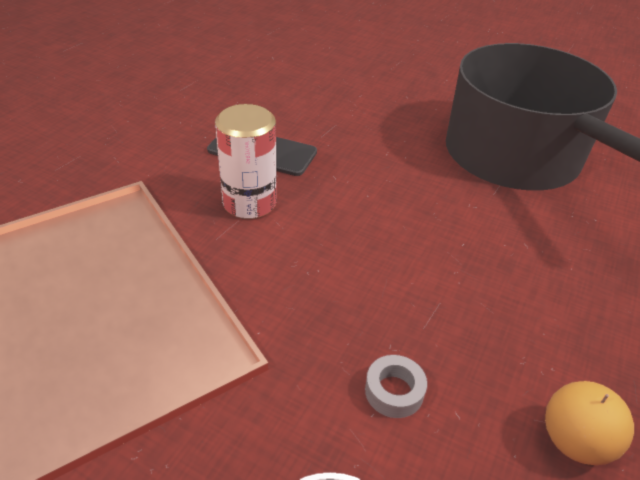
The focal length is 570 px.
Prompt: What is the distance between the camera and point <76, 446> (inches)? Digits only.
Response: 18.4

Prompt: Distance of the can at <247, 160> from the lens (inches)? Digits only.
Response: 24.7

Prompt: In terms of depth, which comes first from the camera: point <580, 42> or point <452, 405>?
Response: point <452, 405>

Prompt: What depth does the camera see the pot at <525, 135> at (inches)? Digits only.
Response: 27.6

